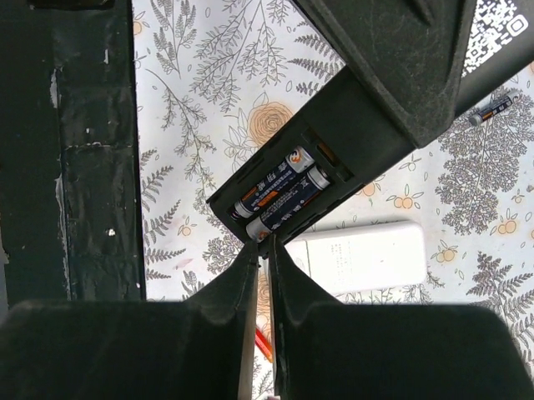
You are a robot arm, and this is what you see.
From the viewpoint of this photo, the black remote at <350, 154> is 0.117 m away.
The black remote at <350, 154> lies to the gripper's right.
